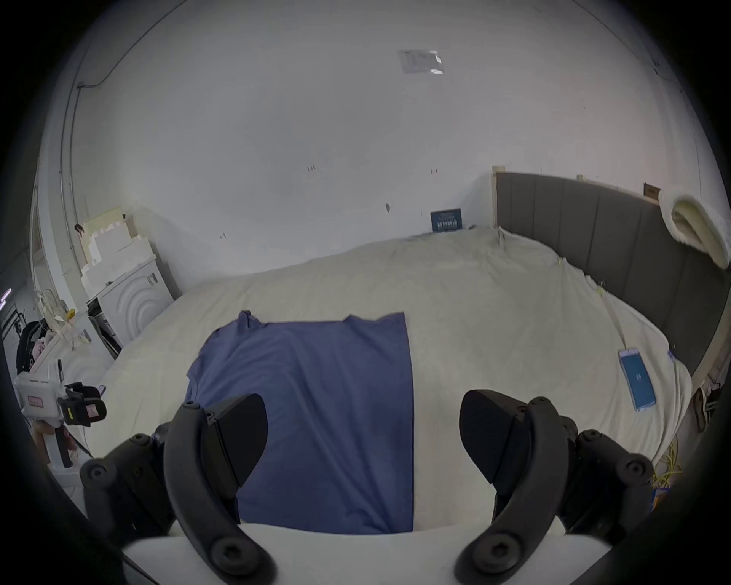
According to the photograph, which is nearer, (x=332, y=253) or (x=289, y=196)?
(x=289, y=196)

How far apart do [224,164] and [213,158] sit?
3.87 inches

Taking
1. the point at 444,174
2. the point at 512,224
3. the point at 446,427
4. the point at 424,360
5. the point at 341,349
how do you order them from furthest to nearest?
the point at 444,174 > the point at 512,224 > the point at 341,349 > the point at 424,360 > the point at 446,427

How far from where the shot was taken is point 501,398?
7.5 cm

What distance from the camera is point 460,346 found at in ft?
1.347

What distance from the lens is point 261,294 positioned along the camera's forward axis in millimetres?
842

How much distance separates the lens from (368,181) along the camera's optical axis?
0.991m

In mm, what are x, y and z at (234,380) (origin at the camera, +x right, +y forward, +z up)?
(-313, 428, -208)

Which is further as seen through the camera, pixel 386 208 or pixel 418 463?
pixel 386 208

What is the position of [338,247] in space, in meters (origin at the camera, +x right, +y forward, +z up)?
(-0.150, 1.154, 0.247)

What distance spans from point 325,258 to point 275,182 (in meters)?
0.491

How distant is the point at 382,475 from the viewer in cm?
23.5

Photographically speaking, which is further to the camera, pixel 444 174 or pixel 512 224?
pixel 444 174

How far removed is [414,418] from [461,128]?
4.113ft

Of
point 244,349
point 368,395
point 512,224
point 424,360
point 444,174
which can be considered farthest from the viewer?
point 444,174

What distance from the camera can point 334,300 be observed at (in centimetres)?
67.4

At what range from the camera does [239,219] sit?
3.467ft

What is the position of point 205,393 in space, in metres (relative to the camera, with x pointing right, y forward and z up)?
(-0.387, 0.392, -0.242)

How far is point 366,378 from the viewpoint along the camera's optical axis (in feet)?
1.287

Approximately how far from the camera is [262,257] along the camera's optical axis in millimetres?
1171

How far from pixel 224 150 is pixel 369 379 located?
1321 mm

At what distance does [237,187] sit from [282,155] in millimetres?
318

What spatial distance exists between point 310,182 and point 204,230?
754mm
